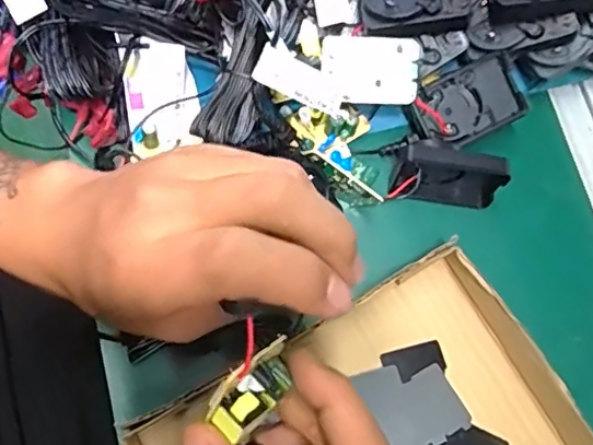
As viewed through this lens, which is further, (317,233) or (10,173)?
(10,173)

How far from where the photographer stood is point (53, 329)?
0.52 metres

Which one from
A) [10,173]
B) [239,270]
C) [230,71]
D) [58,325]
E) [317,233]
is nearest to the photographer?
[239,270]

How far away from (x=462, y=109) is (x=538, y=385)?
0.511 ft

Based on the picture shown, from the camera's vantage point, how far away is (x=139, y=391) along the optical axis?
340 millimetres

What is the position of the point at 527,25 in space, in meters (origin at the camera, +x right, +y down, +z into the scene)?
(0.129, -0.111, 0.350)

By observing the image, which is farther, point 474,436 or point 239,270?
point 474,436

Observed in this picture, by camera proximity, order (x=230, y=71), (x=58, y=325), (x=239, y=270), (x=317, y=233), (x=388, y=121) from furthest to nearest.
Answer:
1. (x=58, y=325)
2. (x=388, y=121)
3. (x=230, y=71)
4. (x=317, y=233)
5. (x=239, y=270)

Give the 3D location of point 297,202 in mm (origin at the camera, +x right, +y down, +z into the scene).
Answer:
(0, -7, 200)

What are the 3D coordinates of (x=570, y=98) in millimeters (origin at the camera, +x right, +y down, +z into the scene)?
(170, -77, 392)

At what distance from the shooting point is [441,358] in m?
0.35

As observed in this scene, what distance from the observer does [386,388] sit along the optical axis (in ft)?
1.11

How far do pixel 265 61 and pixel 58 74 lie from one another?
4.99 inches

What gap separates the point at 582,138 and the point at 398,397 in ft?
0.64

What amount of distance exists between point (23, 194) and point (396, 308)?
0.683 ft

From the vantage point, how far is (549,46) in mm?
356

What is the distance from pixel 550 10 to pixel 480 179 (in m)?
0.10

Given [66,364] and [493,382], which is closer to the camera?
[493,382]

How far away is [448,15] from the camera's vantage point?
13.24 inches

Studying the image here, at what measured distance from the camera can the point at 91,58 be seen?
13.68 inches

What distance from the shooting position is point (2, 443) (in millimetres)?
444

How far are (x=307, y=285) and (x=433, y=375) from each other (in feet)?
0.59

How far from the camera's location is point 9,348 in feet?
1.64
